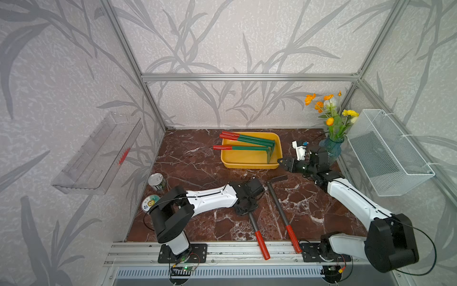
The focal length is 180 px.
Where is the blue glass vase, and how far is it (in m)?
(331, 145), 0.929 m
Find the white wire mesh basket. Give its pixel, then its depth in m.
(370, 142), 0.991 m
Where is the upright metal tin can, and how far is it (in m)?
(156, 180), 0.915 m
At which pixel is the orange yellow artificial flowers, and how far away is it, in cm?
(337, 122), 89.1 cm
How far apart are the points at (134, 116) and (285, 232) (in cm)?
96.6
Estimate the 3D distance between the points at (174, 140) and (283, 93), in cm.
76.6
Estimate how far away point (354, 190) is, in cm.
53.5
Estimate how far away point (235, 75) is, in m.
0.963
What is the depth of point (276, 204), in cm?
87.3
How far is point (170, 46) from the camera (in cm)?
86.0
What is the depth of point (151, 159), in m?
1.124
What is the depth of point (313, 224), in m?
0.832
